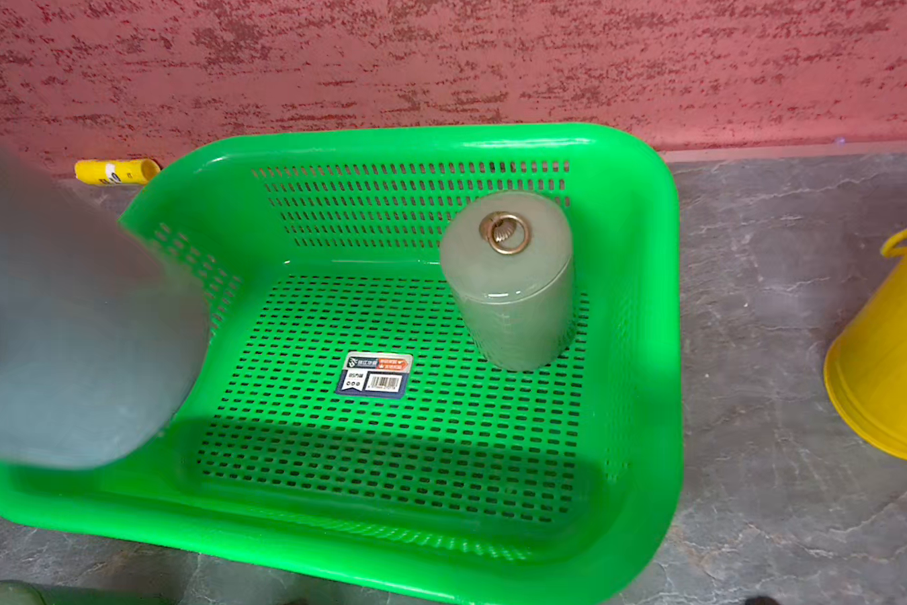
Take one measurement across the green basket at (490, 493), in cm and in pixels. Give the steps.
Actual size ~ 26.4 cm
Edge pixels: (311, 573), (394, 129)
Size in pixels = sqrt((394 - 311)**2 + (573 - 129)**2) = 452 px
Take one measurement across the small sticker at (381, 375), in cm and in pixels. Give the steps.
Actual size ~ 5.4 cm
Edge pixels: (341, 373), (409, 377)
Size in pixels = sqrt((409 - 341)**2 + (377 - 373)**2) = 68 px
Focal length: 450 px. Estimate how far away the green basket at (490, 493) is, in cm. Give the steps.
Distance = focal length * actual size / size in pixels = 450 * 26.4 / 452 = 26.3 cm
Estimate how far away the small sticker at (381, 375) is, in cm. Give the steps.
Distance = focal length * actual size / size in pixels = 450 * 5.4 / 68 = 35.7 cm
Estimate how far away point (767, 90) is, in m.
0.38
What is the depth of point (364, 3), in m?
0.36
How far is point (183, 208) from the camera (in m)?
0.34
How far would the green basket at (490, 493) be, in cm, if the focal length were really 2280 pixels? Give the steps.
Distance = focal length * actual size / size in pixels = 2280 * 26.4 / 452 = 133.2 cm
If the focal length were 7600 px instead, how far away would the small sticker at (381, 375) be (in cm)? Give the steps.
Distance = focal length * actual size / size in pixels = 7600 * 5.4 / 68 = 603.5 cm
